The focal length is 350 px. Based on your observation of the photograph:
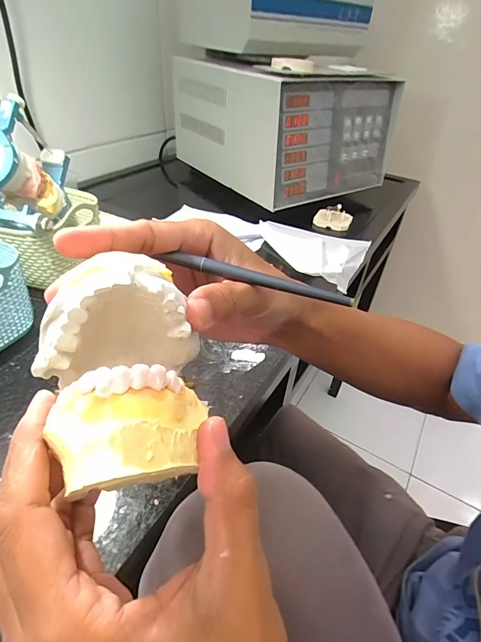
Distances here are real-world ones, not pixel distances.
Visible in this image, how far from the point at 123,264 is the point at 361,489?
497 mm

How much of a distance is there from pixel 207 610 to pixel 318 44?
0.820 metres

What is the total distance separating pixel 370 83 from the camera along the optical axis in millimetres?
648

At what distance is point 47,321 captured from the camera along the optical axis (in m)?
0.150

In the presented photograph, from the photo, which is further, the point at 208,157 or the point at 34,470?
the point at 208,157

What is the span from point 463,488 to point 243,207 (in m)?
1.015

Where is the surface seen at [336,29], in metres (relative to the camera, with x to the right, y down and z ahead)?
(0.174, -0.527, 0.641)

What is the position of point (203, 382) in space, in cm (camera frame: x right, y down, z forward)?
(-3.4, 5.8, 33.2)

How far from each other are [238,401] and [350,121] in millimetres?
600

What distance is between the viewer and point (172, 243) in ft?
0.650

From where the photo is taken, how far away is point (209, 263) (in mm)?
199

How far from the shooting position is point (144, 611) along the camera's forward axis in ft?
0.358

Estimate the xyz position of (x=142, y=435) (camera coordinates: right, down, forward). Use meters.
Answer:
(-0.031, 0.036, 0.113)

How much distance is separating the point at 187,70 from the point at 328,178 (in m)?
0.346

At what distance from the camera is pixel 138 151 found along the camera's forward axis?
34.18 inches

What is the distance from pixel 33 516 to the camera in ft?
0.357

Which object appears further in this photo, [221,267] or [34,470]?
[221,267]

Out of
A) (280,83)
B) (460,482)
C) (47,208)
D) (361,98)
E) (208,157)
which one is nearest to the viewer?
(47,208)

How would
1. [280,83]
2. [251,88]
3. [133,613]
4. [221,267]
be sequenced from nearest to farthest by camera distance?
[133,613]
[221,267]
[280,83]
[251,88]

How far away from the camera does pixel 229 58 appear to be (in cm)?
69.7

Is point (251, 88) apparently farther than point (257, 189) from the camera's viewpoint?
No

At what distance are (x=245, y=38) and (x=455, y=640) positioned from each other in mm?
733

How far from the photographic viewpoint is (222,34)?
1.942ft
